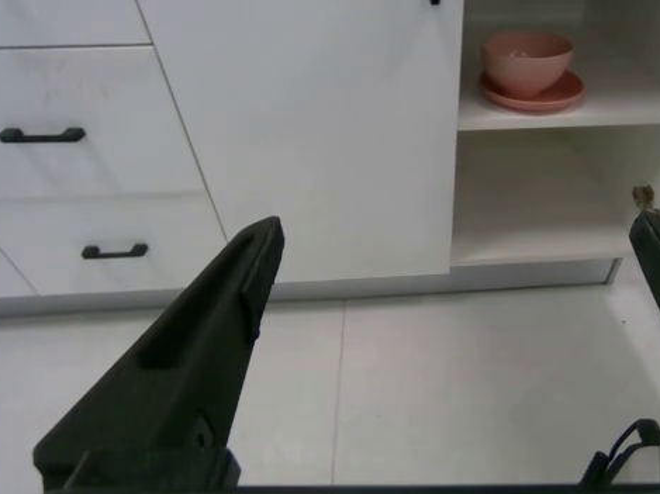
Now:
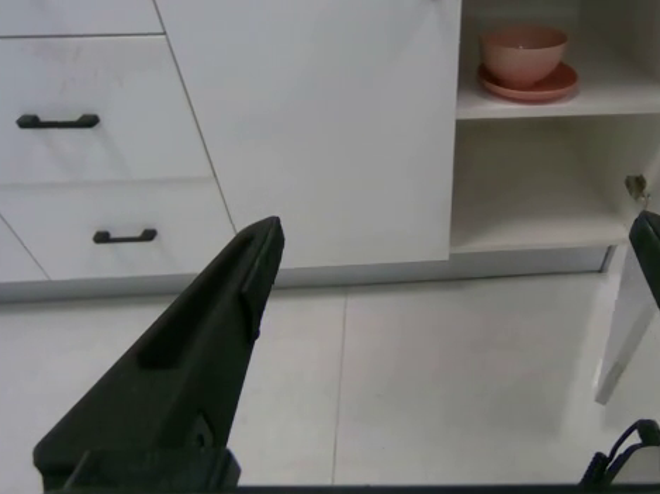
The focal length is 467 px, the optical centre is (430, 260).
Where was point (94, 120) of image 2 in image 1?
[80, 133]
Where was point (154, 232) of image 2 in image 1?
[145, 248]
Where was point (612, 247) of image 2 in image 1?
[619, 259]
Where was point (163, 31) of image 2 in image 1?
[151, 42]
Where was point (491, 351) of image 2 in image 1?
[494, 368]
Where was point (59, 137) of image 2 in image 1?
[44, 151]
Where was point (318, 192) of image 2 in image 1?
[314, 205]
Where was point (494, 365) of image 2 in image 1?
[497, 383]
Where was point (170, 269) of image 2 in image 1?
[162, 284]
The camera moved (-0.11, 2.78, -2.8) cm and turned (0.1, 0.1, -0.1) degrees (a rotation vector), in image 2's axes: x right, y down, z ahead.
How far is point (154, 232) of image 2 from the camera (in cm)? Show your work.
Same point in image 1: (145, 248)
Lens distortion: small
With the camera's turn undone = (145, 248) rotated by (-0.1, -0.1, 0.1) degrees = (144, 248)
Parallax in y = 248 - 232 = 16 px
Pixels from centre = 248 - 260 = -12 px
Depth = (focal length * move down - pixels from centre * move ahead) / parallax = (467 * 2.78 - (-12) * (-2.8)) / 16 = (1298.26 - 33.6) / 16 = 1264.66 / 16 = 79.0 cm
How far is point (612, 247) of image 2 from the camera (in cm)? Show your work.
Same point in image 1: (619, 259)
Lens distortion: small
With the camera's turn undone = (619, 259) rotated by (-0.1, -0.1, 0.1) degrees = (618, 260)
Parallax in y = 260 - 247 = 13 px
Pixels from centre = 260 - 260 = 0 px
Depth = (focal length * move down - pixels from centre * move ahead) / parallax = (467 * 2.78 - 0 * (-2.8)) / 13 = (1298.26 - 0) / 13 = 1298.26 / 13 = 99.9 cm
